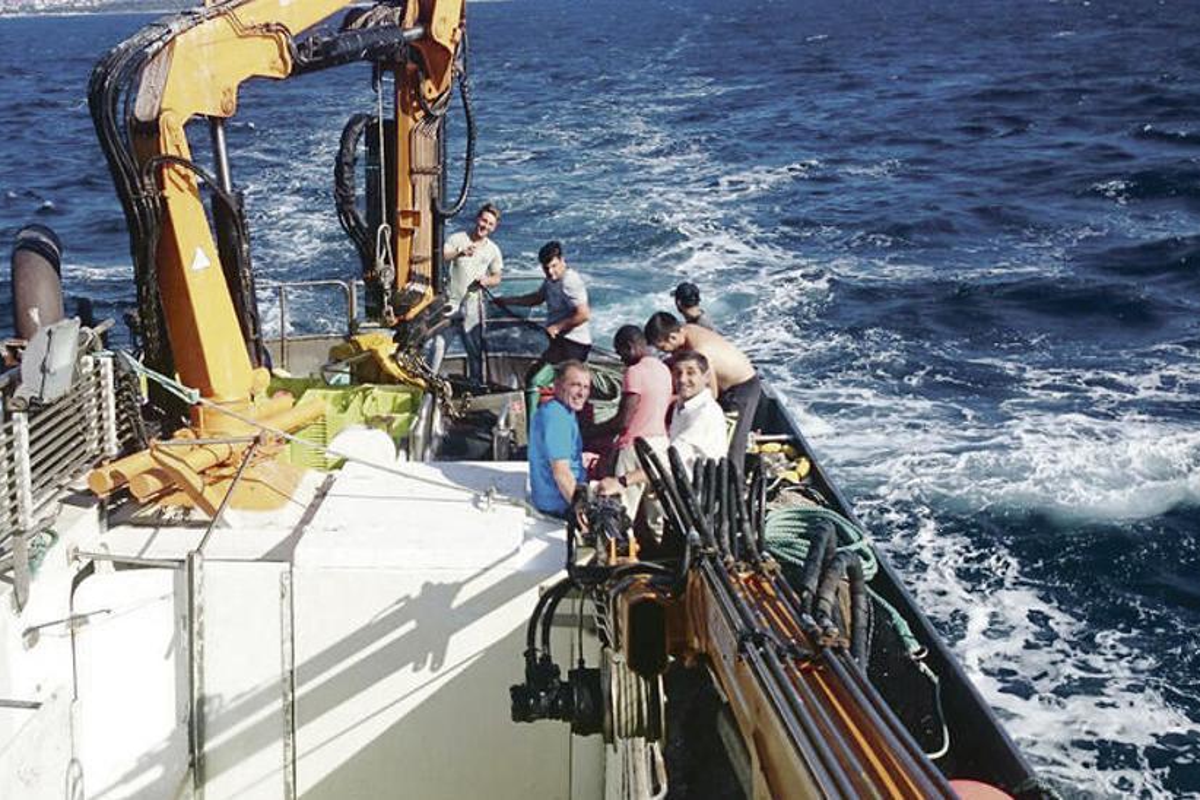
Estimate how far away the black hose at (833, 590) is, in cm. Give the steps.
Edge pixels: (851, 557), (831, 637)
Real size ≈ 30.1 cm
Size in the image = sqrt((851 - 831)^2 + (637 - 557)^2) = 82 px
Focal length ≈ 1310 px
Distance = focal length * real size / size in the image = 1310 * 30.1 / 82 = 480.9 cm
